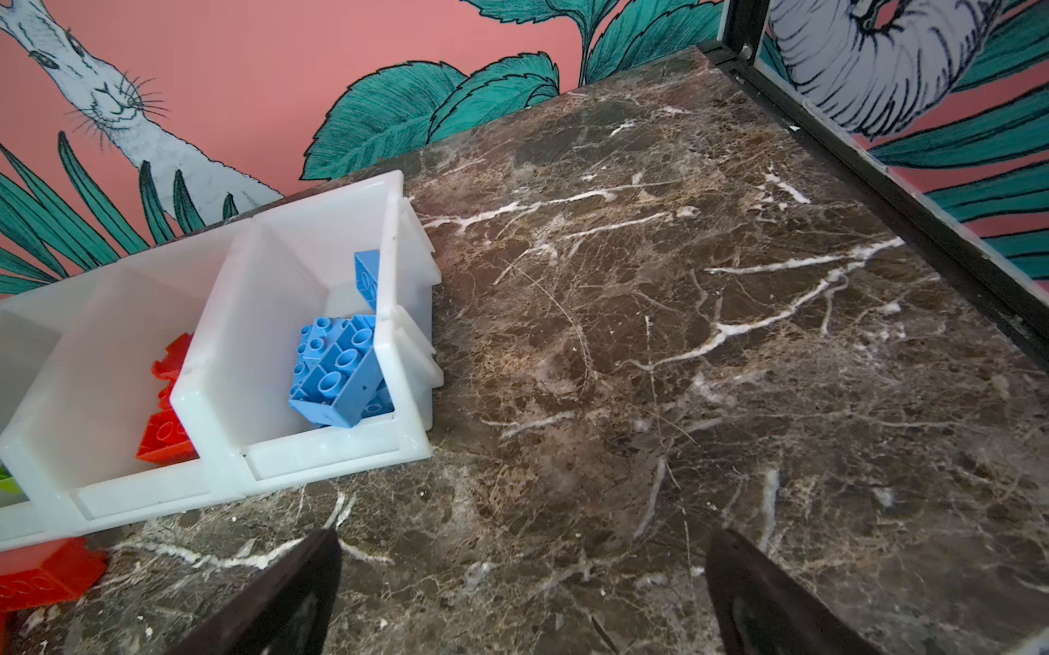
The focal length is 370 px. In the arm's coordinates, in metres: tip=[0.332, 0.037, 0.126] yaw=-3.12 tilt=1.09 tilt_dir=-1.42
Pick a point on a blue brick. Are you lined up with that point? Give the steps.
Blue brick: at (366, 260)
Spot straight below the gripper: (570, 578)
Error right in the picture ~ -0.138 m
Error up in the picture ~ 0.198 m
Picture right, in the arm's axes = (cos(yaw), sin(yaw)) = (cos(-3.12), sin(-3.12)) = (-1.000, -0.022)
Picture up, in the arm's axes = (-sin(yaw), cos(yaw)) = (0.022, -1.000)
Move = error right * picture right + error up * picture up = -0.138 * (-1.000, -0.022) + 0.198 * (0.022, -1.000) = (0.142, -0.195) m
Goal = tip + move = (0.332, 0.037) + (0.142, -0.195) = (0.474, -0.158) m
Distance to move = sqrt(0.142**2 + (-0.195)**2) = 0.241 m
Lined up (within 0.02 m)? 0.241 >= 0.02, so no
